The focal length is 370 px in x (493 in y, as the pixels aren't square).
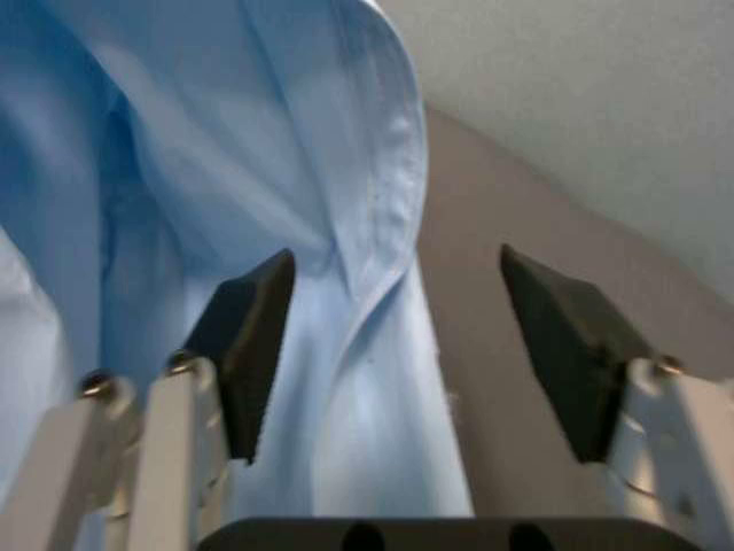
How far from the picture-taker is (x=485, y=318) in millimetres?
282

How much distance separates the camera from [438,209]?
329mm

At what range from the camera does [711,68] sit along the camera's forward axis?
0.301 metres

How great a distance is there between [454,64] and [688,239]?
26.3 centimetres

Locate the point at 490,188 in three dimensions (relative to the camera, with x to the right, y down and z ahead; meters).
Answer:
(0.124, -0.066, 0.364)

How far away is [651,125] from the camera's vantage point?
333 millimetres

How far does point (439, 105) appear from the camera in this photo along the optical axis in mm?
406

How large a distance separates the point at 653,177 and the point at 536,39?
0.488 ft

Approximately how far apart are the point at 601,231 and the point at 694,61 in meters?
0.124

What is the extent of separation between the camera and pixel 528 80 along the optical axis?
35.9 centimetres

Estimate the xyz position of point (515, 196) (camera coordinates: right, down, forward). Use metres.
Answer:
(0.150, -0.060, 0.366)

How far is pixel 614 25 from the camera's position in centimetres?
31.4

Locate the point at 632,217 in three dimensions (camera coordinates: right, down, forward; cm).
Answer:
(27.1, -4.6, 37.2)

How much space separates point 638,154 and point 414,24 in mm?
235

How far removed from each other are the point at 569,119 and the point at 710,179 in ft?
0.414

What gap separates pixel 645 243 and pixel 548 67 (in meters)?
0.169

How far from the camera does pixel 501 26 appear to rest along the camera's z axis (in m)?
0.348

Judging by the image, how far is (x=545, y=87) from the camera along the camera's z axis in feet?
1.167
